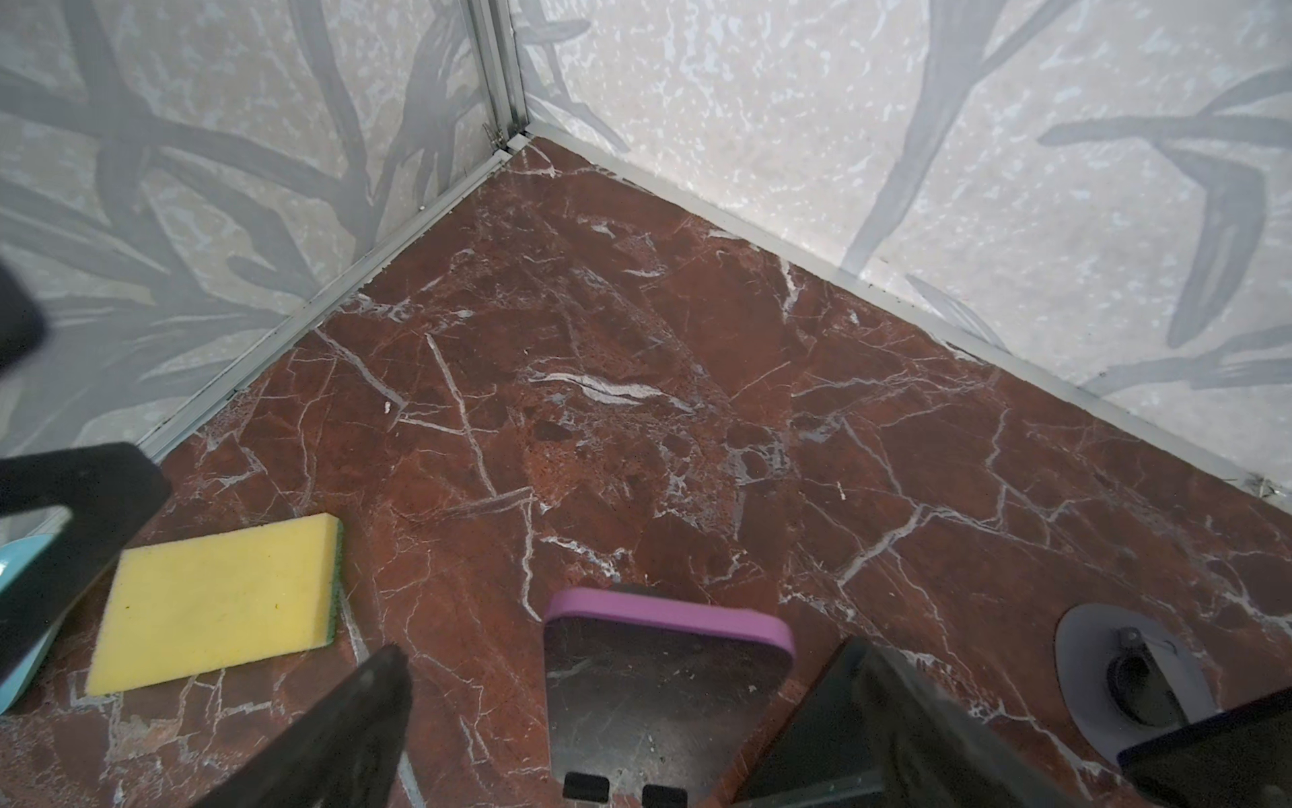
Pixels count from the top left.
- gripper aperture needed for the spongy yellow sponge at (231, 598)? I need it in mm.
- 72 millimeters
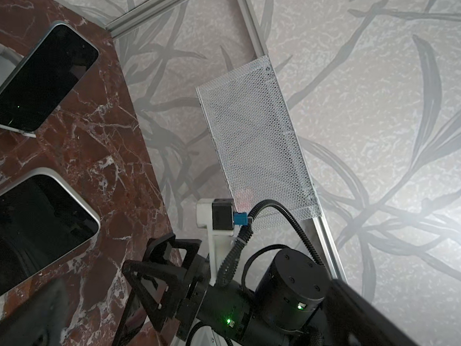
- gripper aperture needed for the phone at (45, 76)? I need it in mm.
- 69 millimeters
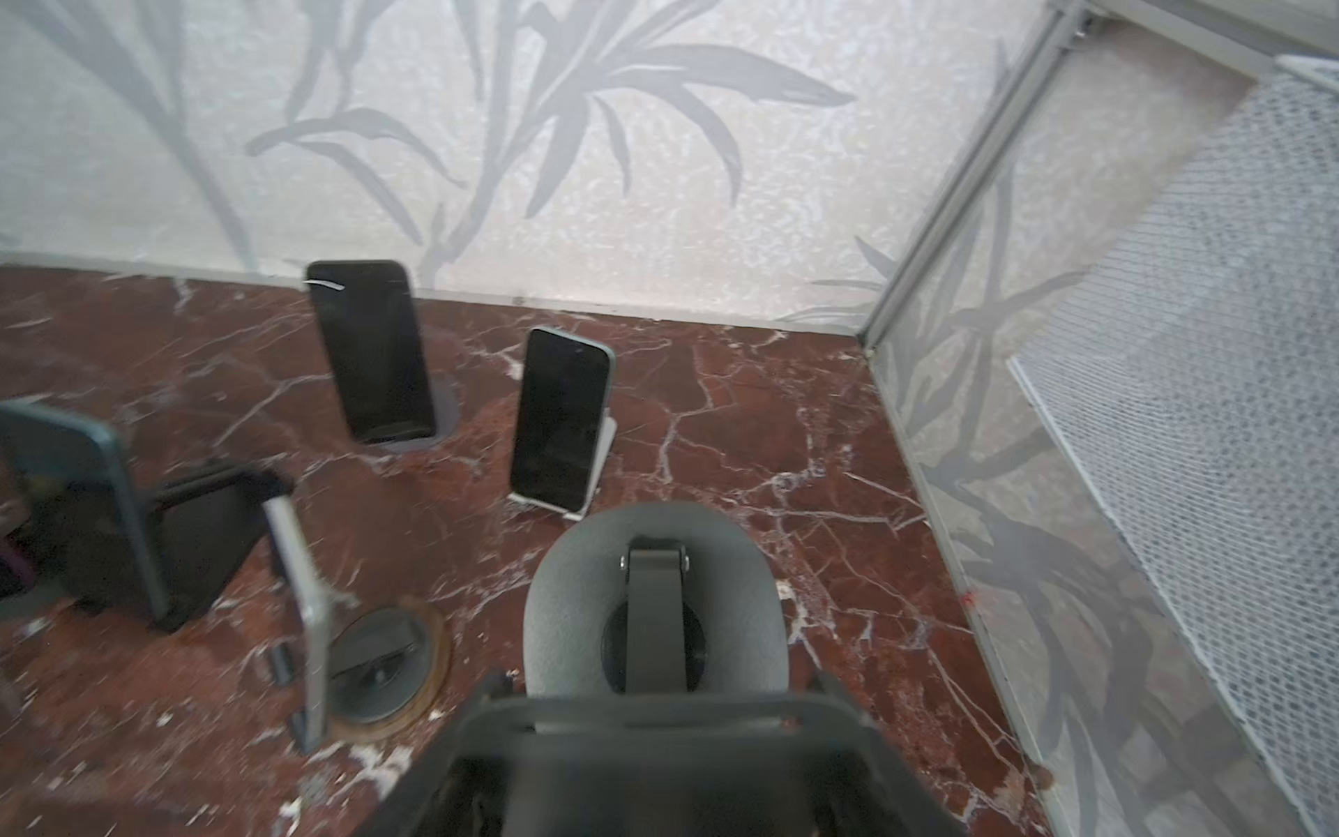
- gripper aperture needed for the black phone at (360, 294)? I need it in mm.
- 72 millimeters
